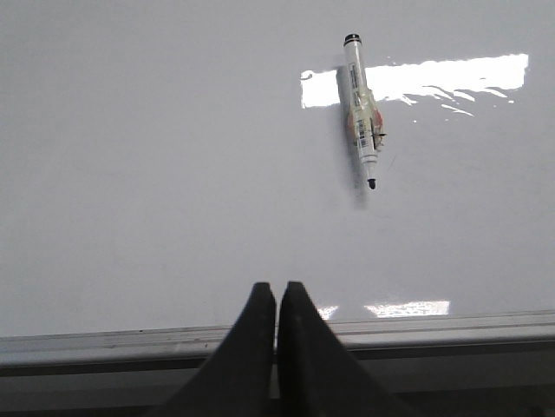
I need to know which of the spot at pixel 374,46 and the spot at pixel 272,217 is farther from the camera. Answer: The spot at pixel 374,46.
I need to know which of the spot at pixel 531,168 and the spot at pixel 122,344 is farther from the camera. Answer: The spot at pixel 531,168.
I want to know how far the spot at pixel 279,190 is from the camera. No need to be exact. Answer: 14 inches.
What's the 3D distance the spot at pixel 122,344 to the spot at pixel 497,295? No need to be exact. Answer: 11 inches.
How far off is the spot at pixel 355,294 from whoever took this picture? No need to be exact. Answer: 13 inches.
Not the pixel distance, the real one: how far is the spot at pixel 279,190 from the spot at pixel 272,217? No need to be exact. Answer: 1 inch.
